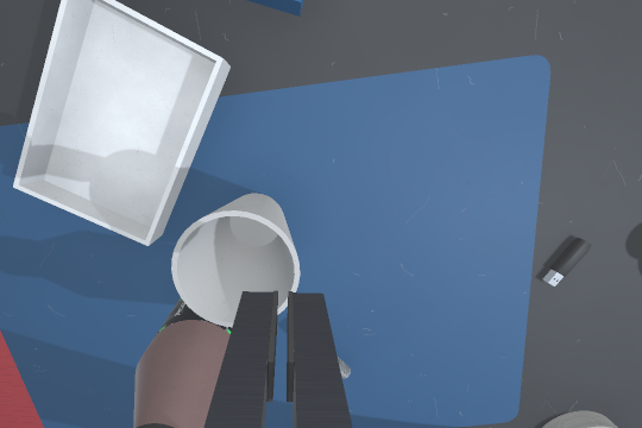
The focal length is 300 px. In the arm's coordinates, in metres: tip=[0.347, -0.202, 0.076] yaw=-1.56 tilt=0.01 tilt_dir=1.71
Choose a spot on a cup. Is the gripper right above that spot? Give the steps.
Cup: pixel (235, 258)
Spot straight below the gripper: (286, 236)
Gap right in the picture ≈ -0.038 m
Gap up in the picture ≈ -0.031 m
Picture right, in the arm's axes = (cos(yaw), sin(yaw)) = (cos(-1.56), sin(-1.56)) = (0.011, -1.000)
Picture up, in the arm's axes = (-sin(yaw), cos(yaw)) = (1.000, 0.011)
Move = gap right * picture right + gap up * picture up = -0.038 * (0.011, -1.000) + (-0.031) * (1.000, 0.011) = (-0.031, 0.038) m
New position = tip + move = (0.347, -0.202) + (-0.031, 0.038) = (0.316, -0.164) m
Length of the move = sqrt((-0.031)^2 + 0.038^2) = 0.049 m
Lined up (within 0.02 m)? 0.049 >= 0.02, so no
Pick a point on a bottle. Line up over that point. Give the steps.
Bottle: pixel (180, 371)
Spot straight below the gripper: (286, 236)
Gap right in the picture ≈ -0.049 m
Gap up in the picture ≈ -0.046 m
Picture right, in the arm's axes = (cos(yaw), sin(yaw)) = (cos(-1.56), sin(-1.56)) = (0.011, -1.000)
Picture up, in the arm's axes = (-sin(yaw), cos(yaw)) = (1.000, 0.011)
Move = gap right * picture right + gap up * picture up = -0.049 * (0.011, -1.000) + (-0.046) * (1.000, 0.011) = (-0.047, 0.048) m
New position = tip + move = (0.347, -0.202) + (-0.047, 0.048) = (0.300, -0.154) m
Length of the move = sqrt((-0.047)^2 + 0.048^2) = 0.067 m
Lined up to begin with (within 0.02 m)? 0.067 >= 0.02, so no
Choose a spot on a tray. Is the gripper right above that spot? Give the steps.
Tray: pixel (118, 118)
Spot straight below the gripper: (286, 236)
Gap right in the picture ≈ -0.132 m
Gap up in the picture ≈ 0.071 m
Picture right, in the arm's axes = (cos(yaw), sin(yaw)) = (cos(-1.56), sin(-1.56)) = (0.011, -1.000)
Picture up, in the arm's axes = (-sin(yaw), cos(yaw)) = (1.000, 0.011)
Move = gap right * picture right + gap up * picture up = -0.132 * (0.011, -1.000) + 0.071 * (1.000, 0.011) = (0.070, 0.133) m
New position = tip + move = (0.347, -0.202) + (0.070, 0.133) = (0.417, -0.069) m
Length of the move = sqrt(0.070^2 + 0.133^2) = 0.150 m
Lined up (within 0.02 m)? 0.150 >= 0.02, so no
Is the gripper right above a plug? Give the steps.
Plug: pixel (567, 260)
Spot straight below the gripper: (286, 236)
Gap right in the picture ≈ 0.244 m
Gap up in the picture ≈ -0.033 m
Picture right, in the arm's axes = (cos(yaw), sin(yaw)) = (cos(-1.56), sin(-1.56)) = (0.011, -1.000)
Picture up, in the arm's axes = (-sin(yaw), cos(yaw)) = (1.000, 0.011)
Move = gap right * picture right + gap up * picture up = 0.244 * (0.011, -1.000) + (-0.033) * (1.000, 0.011) = (-0.030, -0.244) m
New position = tip + move = (0.347, -0.202) + (-0.030, -0.244) = (0.317, -0.446) m
Length of the move = sqrt((-0.030)^2 + (-0.244)^2) = 0.246 m
Lined up (within 0.02 m)? 0.246 >= 0.02, so no
